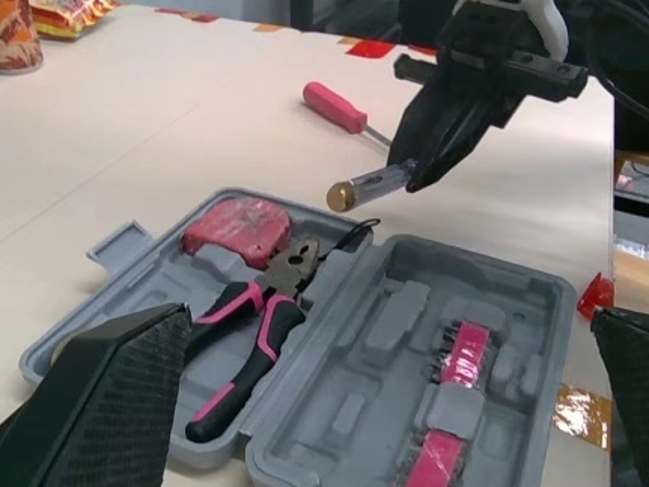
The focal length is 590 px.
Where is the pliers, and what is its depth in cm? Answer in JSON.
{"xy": [273, 291], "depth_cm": 34.6}
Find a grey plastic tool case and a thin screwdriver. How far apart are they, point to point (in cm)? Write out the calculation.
Grey plastic tool case: at (327, 427), depth ≈ 27.9 cm
Thin screwdriver: at (321, 97), depth ≈ 56.6 cm
Difference across the image ≈ 24.1 cm
Depth difference = 56.6 - 27.9 = 28.7 cm
Distance = sqrt(difference across the image^2 + depth difference^2) = sqrt(24.1^2 + 28.7^2) = 37.5 cm
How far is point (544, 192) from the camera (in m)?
0.485
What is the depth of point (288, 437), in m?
0.270
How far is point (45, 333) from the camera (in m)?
0.300
